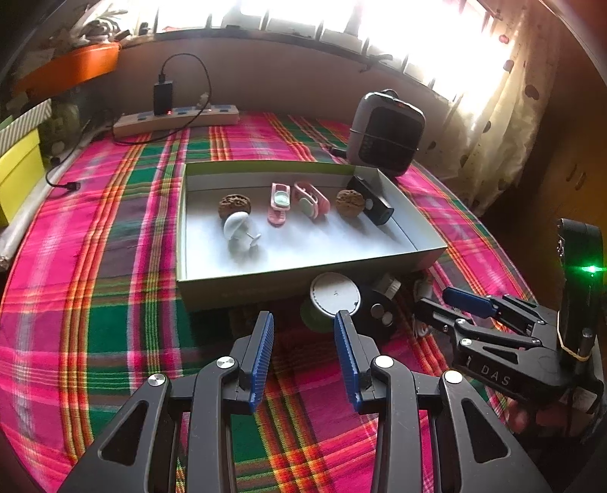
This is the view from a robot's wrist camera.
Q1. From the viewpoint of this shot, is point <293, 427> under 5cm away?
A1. no

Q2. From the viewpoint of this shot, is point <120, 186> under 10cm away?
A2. no

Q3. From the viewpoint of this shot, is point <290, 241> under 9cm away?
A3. no

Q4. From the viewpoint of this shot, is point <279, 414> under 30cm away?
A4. yes

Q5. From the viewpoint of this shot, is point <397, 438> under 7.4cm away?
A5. yes

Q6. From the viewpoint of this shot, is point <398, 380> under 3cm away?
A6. no

